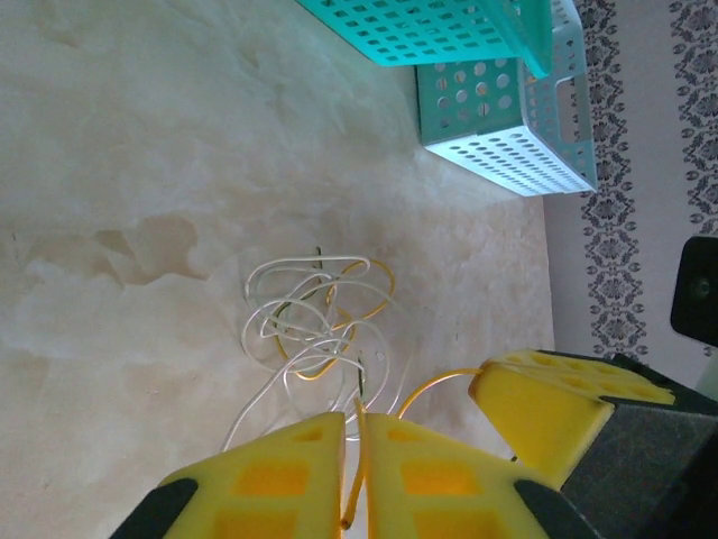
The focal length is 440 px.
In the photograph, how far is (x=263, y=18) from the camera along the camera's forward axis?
0.733 feet

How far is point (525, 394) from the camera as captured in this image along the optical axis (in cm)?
14.4

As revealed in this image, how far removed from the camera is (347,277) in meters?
0.259

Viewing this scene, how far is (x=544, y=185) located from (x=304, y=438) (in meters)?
0.471

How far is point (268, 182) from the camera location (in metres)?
0.218

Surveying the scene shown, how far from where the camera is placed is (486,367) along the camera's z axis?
0.154 metres

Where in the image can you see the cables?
(320, 320)

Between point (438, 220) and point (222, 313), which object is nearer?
point (222, 313)

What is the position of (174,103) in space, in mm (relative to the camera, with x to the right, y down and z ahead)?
(-73, -70, 180)

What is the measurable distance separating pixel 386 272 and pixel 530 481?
9.18 inches

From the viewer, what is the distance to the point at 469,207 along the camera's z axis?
0.418 m

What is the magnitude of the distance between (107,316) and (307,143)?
0.458 ft

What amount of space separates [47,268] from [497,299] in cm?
40.4

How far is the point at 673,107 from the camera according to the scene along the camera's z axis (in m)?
0.610

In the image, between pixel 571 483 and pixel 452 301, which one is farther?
pixel 452 301

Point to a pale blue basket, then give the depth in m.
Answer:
(505, 124), 0.298 m

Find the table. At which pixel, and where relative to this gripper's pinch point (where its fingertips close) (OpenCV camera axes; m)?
(136,136), offset (-0.082, -0.086, 0.072)

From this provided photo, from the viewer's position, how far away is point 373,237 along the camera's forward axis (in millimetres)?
286

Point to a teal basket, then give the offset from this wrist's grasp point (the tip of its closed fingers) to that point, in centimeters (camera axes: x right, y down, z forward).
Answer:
(438, 28), offset (4.6, -16.6, 14.3)

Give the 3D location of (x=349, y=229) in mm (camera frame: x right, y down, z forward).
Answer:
(-1, -26, 267)

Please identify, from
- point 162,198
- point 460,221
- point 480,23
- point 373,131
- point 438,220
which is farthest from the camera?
point 460,221
